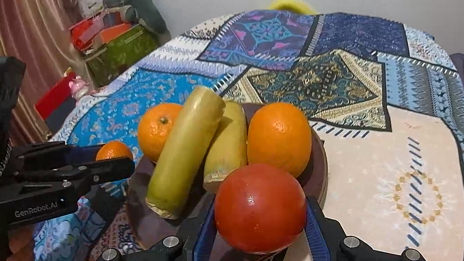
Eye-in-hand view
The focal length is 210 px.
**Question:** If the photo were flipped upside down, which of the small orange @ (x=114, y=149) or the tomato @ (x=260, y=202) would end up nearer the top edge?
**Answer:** the tomato

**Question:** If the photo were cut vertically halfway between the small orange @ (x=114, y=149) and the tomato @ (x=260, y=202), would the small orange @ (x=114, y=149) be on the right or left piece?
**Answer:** left

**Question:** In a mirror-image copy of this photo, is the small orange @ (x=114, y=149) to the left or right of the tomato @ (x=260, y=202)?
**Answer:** right

